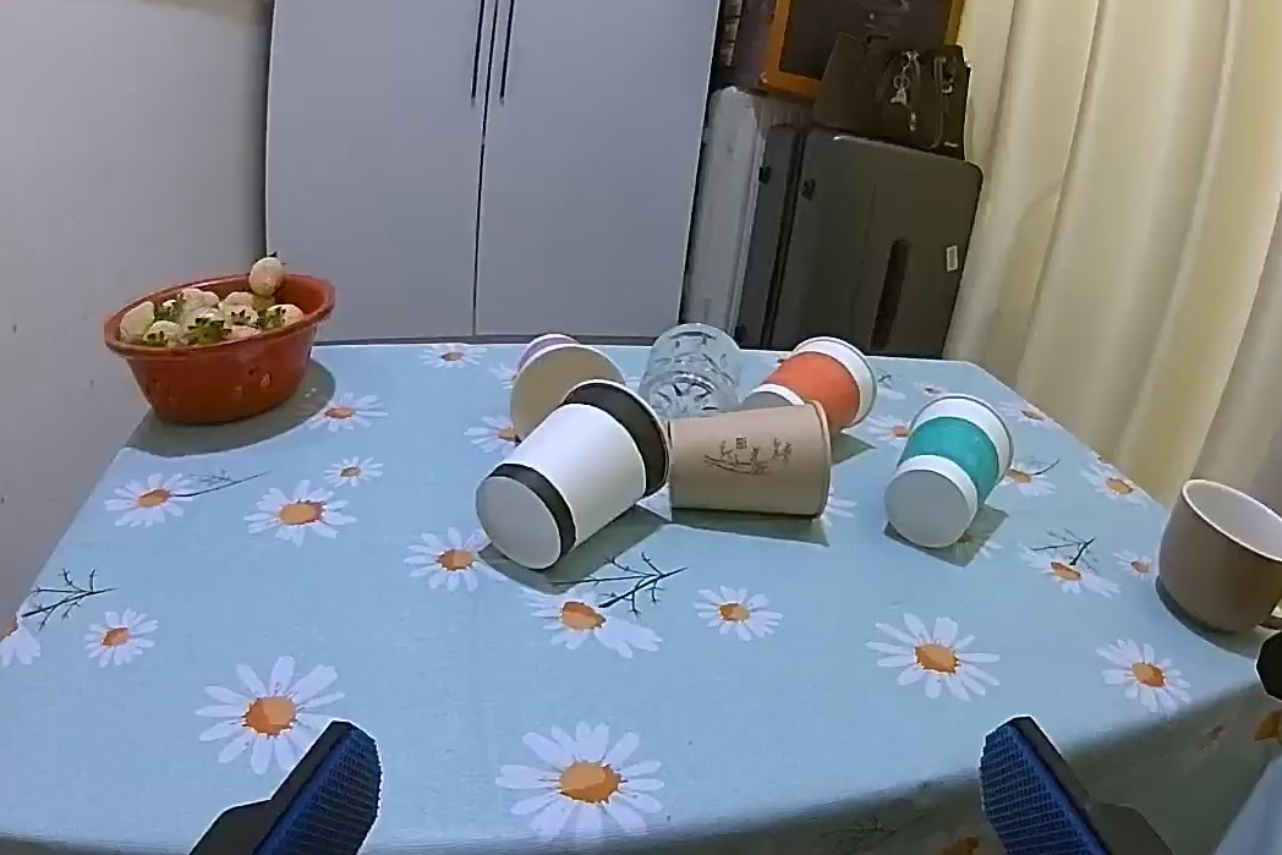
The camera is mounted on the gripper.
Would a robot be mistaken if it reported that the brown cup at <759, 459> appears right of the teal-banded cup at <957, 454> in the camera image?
yes

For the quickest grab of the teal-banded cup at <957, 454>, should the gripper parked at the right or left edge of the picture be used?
right

